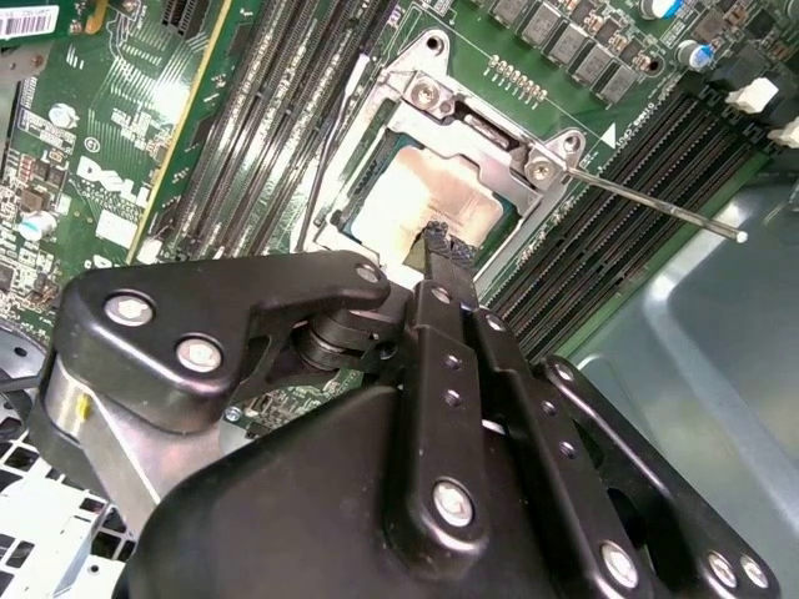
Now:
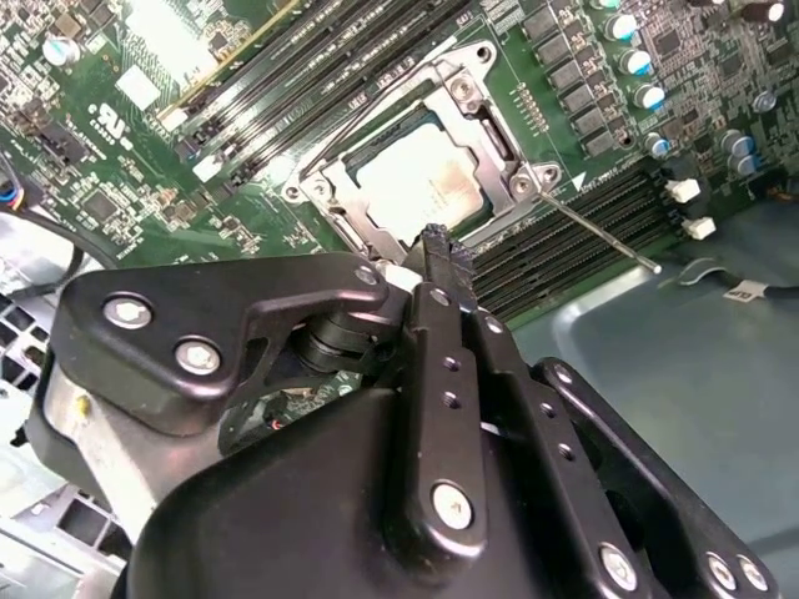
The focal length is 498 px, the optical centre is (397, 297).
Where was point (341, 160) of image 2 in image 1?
[330, 222]
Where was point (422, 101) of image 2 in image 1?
[387, 126]
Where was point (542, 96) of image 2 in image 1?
[524, 61]
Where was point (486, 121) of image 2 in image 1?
[468, 117]
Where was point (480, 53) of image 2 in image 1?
[430, 45]
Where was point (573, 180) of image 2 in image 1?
[603, 138]
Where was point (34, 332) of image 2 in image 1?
hidden
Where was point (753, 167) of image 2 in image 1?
out of view
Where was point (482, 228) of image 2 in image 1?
[514, 234]
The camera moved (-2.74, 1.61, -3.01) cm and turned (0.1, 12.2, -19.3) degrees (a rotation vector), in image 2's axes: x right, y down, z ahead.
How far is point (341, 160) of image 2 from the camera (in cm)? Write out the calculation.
In image 1: (330, 222)
Lens distortion: small
Without the rotation = (330, 222) rotated by (-0.1, -12.2, 19.3) degrees = (250, 182)
Parallax in x = 250 − 341 = -91 px
Pixels from centre = 250 − 397 = -147 px
Depth = (focal length × move right − pixels from centre × move ahead) ÷ parallax = (498 × (-2.74) − (-147) × (-3.01)) ÷ (-91) = (-1364.52 − 442.47) ÷ (-91) = -1806.99 ÷ (-91) = 19.9 cm
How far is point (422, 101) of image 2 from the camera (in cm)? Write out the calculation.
In image 1: (387, 126)
Lens distortion: small
Without the rotation = (387, 126) rotated by (-0.1, -12.2, 19.3) degrees = (340, 113)
Parallax in x = 340 − 422 = -82 px
Pixels from centre = 340 − 397 = -57 px
Depth = (focal length × move right − pixels from centre × move ahead) ÷ parallax = (498 × (-2.74) − (-57) × (-3.01)) ÷ (-82) = (-1364.52 − 171.57) ÷ (-82) = -1536.09 ÷ (-82) = 18.7 cm
